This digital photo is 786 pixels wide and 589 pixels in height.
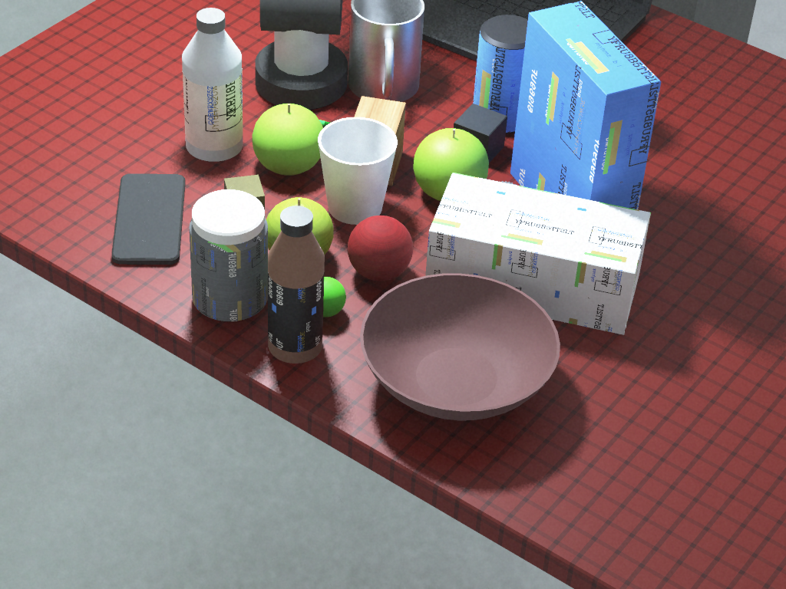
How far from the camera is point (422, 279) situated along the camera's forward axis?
169.6 cm

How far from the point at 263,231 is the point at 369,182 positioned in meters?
0.17

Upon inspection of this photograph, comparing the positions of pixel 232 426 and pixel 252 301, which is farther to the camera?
pixel 232 426

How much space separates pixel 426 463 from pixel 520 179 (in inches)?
16.91

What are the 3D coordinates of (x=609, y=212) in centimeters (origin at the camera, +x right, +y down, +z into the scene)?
(21.8, -8.3, 173.9)

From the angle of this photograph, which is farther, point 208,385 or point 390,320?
point 208,385

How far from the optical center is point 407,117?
1.98 metres

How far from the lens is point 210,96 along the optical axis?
6.057 ft

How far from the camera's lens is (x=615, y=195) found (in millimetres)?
1771

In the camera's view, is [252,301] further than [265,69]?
No

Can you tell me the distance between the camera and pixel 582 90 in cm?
171.3

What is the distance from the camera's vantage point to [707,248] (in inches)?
72.14

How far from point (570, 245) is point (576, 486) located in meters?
0.26

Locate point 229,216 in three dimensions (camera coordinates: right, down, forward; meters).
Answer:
(-0.157, -0.074, 1.655)

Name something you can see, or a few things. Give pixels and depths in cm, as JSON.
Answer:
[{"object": "jar", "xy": [229, 255], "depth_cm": 164.9}, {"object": "mug", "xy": [385, 48], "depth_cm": 192.6}]

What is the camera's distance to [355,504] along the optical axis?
8.933 ft

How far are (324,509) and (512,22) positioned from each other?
1047 mm

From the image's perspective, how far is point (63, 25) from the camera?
208.9 cm
